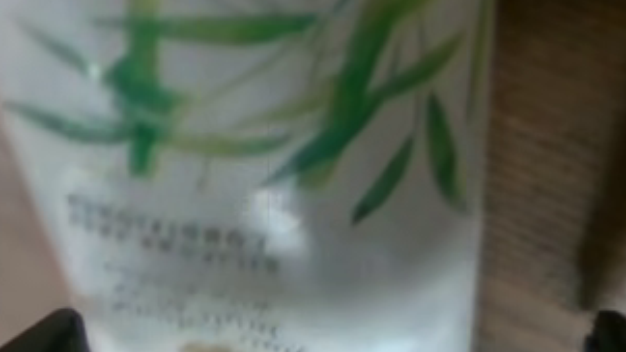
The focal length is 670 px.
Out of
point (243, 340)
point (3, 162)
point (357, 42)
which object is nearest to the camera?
point (357, 42)

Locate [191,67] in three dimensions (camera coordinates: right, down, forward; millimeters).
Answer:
(-12, -11, 65)

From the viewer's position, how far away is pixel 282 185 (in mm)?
72

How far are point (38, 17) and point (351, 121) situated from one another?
0.111ft

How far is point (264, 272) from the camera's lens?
0.261ft

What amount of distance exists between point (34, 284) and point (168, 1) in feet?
0.40

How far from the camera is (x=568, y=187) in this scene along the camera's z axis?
94 millimetres

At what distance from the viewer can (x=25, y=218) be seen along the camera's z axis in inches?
5.89

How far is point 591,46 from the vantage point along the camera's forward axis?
0.08 metres

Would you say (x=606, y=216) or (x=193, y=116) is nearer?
(x=193, y=116)

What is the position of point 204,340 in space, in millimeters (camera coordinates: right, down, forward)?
(-14, 21, 89)

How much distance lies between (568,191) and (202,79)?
0.06 meters

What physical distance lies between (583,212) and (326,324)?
0.04 metres

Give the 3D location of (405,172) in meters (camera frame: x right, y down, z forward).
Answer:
(0.010, 0.000, 0.074)

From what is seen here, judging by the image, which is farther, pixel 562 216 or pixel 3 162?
pixel 3 162

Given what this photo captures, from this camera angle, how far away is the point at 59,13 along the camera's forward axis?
6.6 centimetres

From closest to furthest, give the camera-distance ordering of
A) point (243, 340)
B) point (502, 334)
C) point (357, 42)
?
1. point (357, 42)
2. point (243, 340)
3. point (502, 334)

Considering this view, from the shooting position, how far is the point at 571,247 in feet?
0.33

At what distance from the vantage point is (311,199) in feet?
0.24

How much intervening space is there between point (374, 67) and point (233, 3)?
0.01 m

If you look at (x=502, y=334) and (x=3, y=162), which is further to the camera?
(x=3, y=162)

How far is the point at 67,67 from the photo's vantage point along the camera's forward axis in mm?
69
